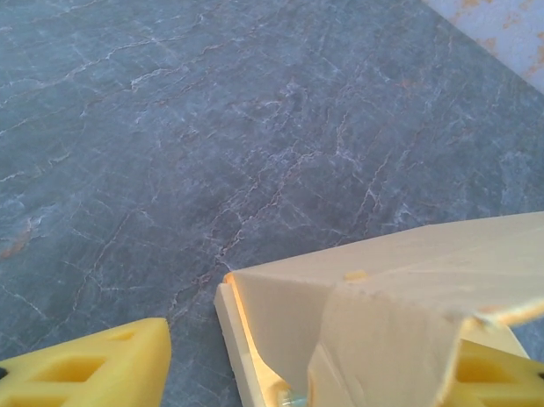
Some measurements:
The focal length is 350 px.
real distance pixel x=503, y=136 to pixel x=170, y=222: 37.4 centimetres
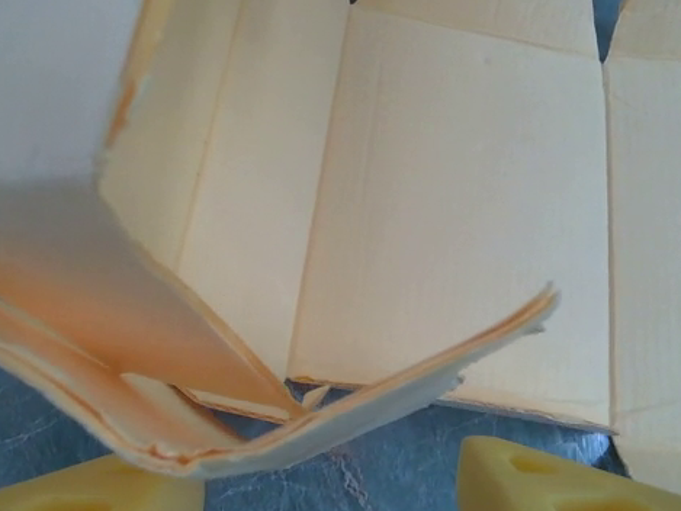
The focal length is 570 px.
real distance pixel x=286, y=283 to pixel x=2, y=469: 9.1 centimetres
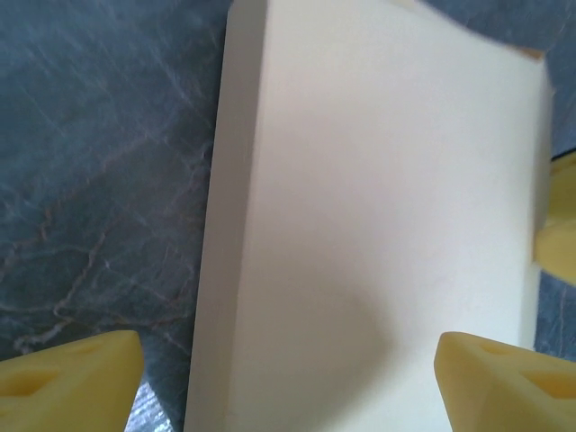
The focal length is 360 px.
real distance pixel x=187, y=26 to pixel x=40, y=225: 7.7 centimetres
